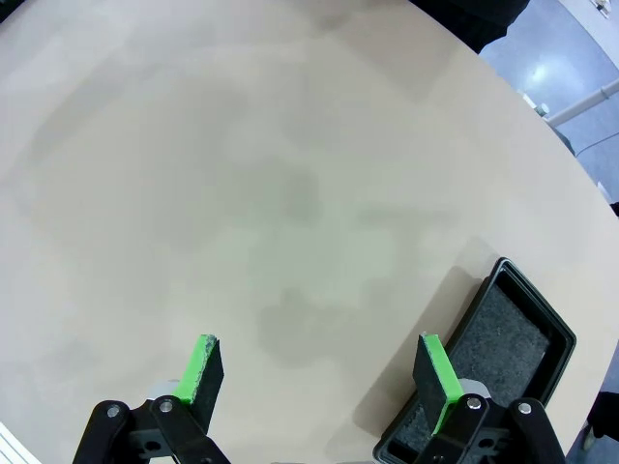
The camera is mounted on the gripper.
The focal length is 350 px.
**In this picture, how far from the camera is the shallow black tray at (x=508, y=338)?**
Estimated at 278 mm.

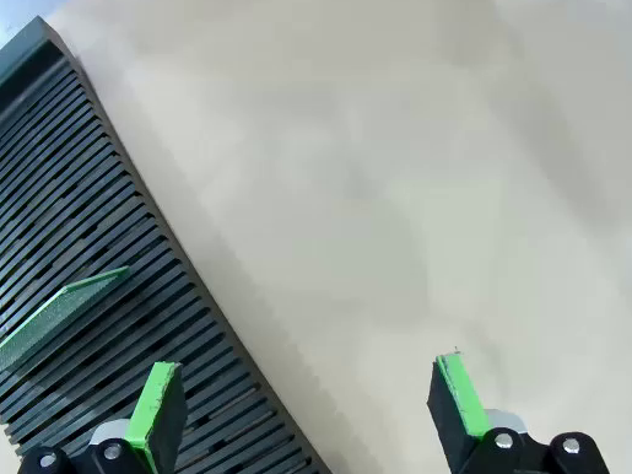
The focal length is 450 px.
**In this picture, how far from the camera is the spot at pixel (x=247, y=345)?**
Estimated at 250 mm.

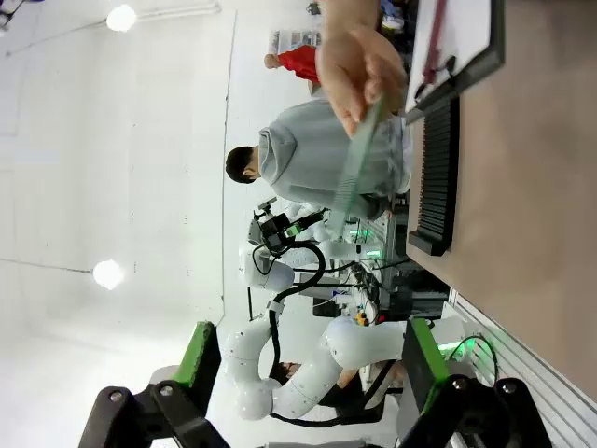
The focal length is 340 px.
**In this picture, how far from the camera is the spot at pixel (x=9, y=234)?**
Estimated at 3488 mm.

